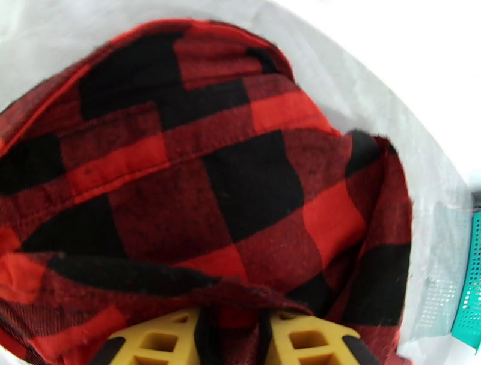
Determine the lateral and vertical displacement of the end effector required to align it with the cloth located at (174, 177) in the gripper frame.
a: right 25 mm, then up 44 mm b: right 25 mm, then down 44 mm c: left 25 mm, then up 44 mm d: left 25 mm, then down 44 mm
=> c
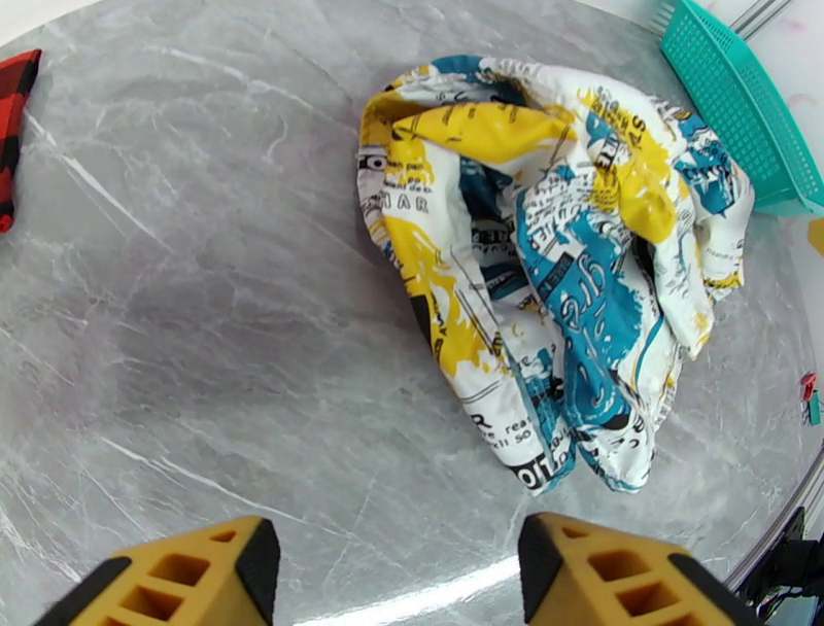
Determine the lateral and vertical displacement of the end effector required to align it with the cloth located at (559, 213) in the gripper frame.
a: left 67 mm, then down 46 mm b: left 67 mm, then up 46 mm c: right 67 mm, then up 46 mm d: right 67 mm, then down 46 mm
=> c
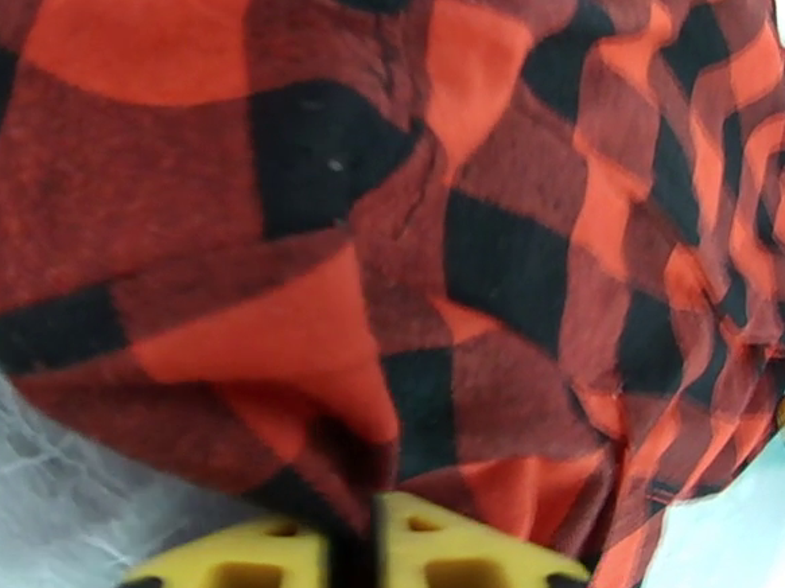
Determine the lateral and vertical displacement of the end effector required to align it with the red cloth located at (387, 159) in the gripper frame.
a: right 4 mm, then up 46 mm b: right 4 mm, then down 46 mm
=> a
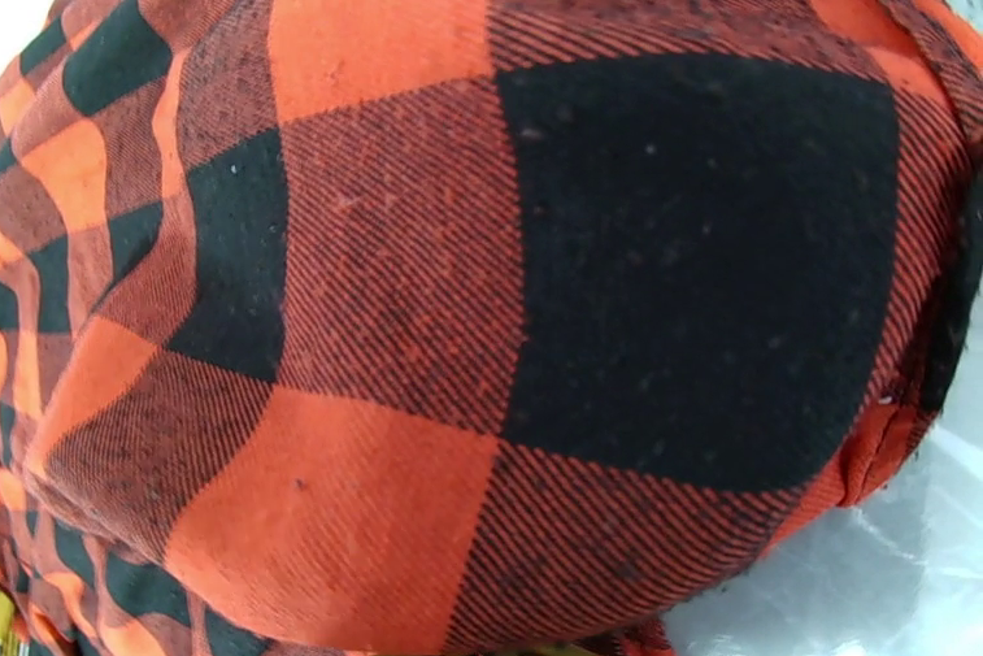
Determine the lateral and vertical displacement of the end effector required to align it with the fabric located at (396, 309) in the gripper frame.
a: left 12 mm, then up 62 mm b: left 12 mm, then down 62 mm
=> a
